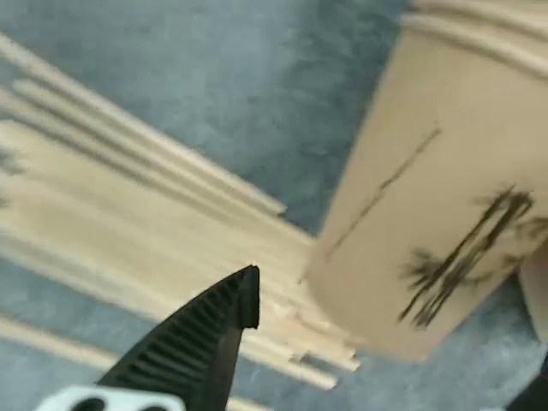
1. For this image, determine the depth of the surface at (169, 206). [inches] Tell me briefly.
Relative to the camera, the surface at (169, 206) sits at a depth of 7.3 inches.
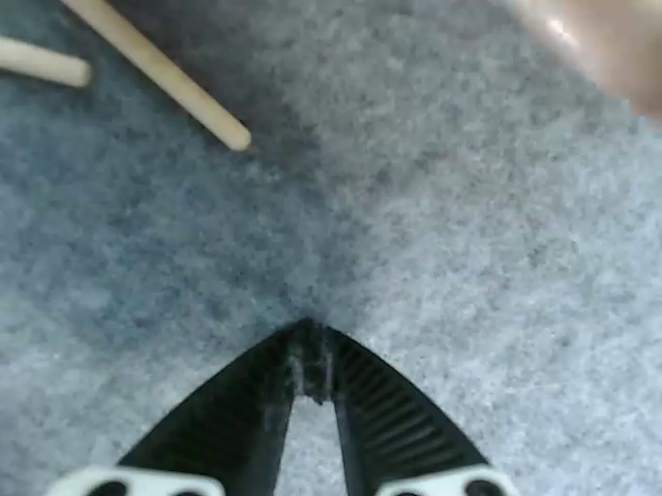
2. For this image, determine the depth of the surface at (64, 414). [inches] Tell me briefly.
Relative to the camera, the surface at (64, 414) sits at a depth of 4.3 inches.
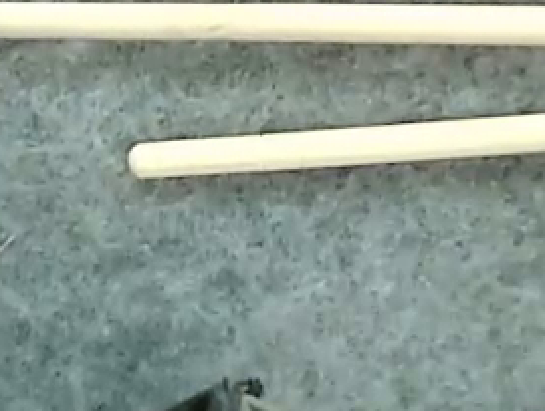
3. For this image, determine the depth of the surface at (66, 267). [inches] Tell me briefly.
Relative to the camera, the surface at (66, 267) sits at a depth of 5.6 inches.
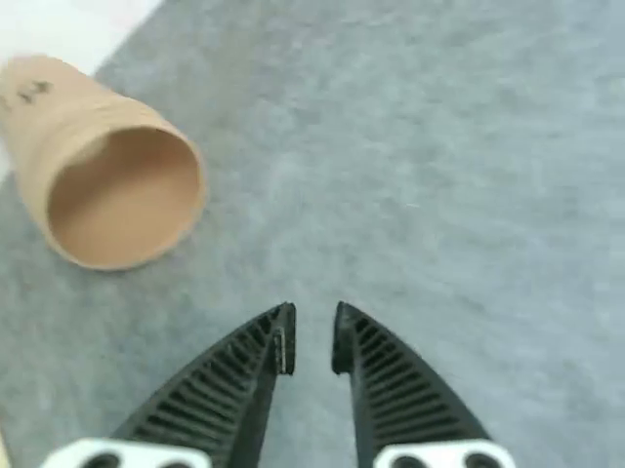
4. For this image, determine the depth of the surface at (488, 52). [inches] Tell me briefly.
Relative to the camera, the surface at (488, 52) sits at a depth of 8.7 inches.
